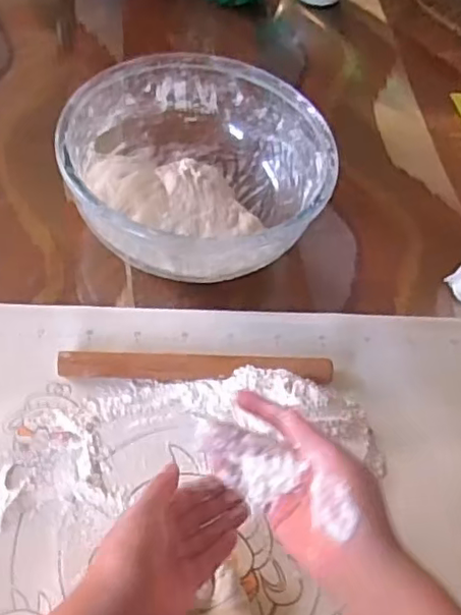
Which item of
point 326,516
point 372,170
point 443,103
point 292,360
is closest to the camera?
point 326,516

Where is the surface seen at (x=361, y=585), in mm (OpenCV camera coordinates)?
(75, 158, 342)

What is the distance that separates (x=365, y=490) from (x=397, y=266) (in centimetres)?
44.1

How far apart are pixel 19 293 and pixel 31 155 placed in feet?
0.665

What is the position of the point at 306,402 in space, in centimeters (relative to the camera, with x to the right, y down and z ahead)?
(7.3, 9.2, 59.0)

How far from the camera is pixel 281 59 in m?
0.968

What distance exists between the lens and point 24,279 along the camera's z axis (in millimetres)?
661

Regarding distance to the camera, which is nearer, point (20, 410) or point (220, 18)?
point (20, 410)

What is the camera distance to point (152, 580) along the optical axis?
1.126 feet

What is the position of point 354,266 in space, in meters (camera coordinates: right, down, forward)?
(0.146, -0.047, 0.746)

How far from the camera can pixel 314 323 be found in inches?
26.83

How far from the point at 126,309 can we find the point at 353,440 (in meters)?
0.268

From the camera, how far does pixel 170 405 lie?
592 millimetres

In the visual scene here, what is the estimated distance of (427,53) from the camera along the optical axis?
40.11 inches

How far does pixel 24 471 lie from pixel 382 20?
35.28 inches

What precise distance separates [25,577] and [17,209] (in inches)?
16.26

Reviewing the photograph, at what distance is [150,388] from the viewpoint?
0.601 metres

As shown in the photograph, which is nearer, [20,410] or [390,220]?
[20,410]

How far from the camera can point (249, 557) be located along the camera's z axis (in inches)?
20.35

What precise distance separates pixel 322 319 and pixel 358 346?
0.050 m

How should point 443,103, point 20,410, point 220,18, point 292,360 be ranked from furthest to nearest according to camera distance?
point 220,18 > point 443,103 > point 292,360 > point 20,410

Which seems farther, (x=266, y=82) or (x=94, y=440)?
(x=266, y=82)

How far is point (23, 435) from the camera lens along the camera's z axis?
0.549 meters
